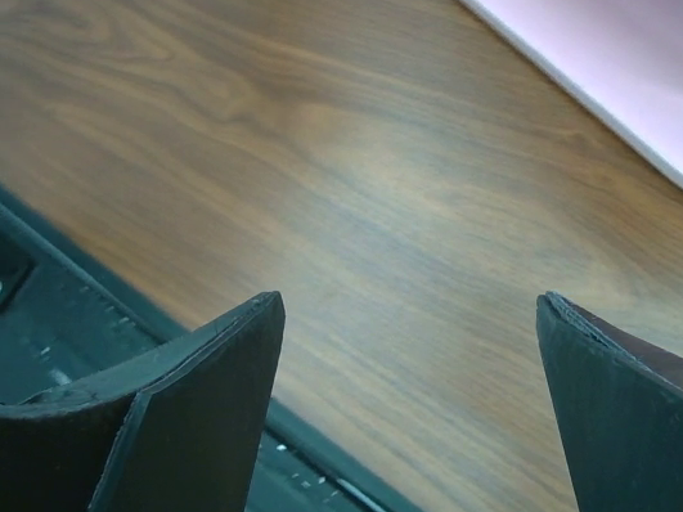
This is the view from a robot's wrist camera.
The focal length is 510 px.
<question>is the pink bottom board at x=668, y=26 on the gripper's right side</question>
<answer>yep</answer>
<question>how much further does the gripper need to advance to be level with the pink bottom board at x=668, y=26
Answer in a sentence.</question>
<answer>Only counting the approach direction, the pink bottom board at x=668, y=26 is forward of the fingertip plane by 8.7 inches.</answer>
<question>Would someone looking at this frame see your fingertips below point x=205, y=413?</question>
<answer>Nope.</answer>
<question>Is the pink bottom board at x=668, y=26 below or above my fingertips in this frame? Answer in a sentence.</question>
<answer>In the frame, the pink bottom board at x=668, y=26 is above the fingertips.</answer>
